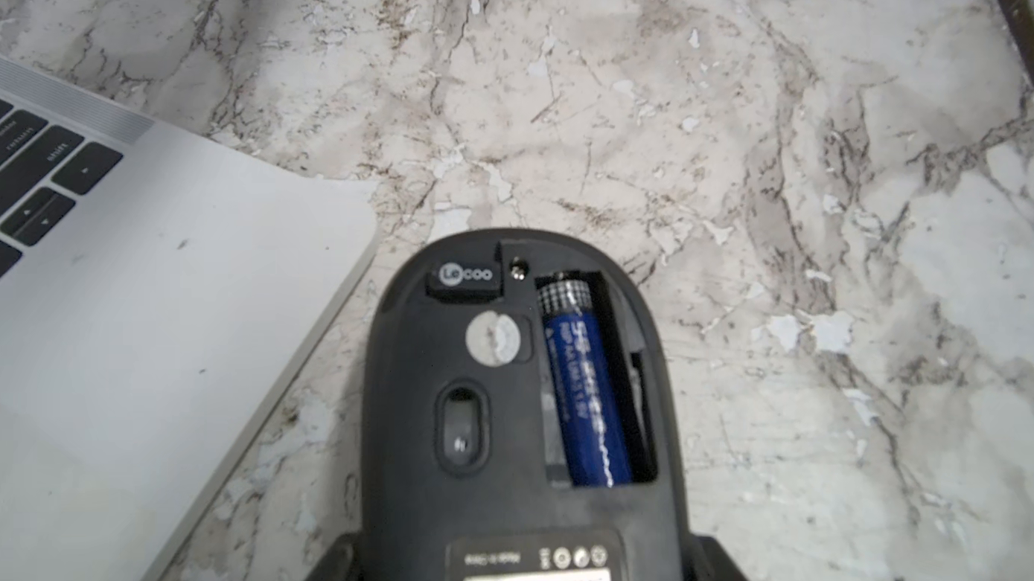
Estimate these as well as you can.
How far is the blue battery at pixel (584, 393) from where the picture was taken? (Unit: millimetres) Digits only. 88
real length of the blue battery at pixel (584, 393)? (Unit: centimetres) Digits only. 3.6
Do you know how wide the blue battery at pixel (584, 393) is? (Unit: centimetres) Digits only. 1.0
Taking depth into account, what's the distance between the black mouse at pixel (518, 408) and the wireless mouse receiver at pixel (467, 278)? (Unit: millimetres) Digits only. 25
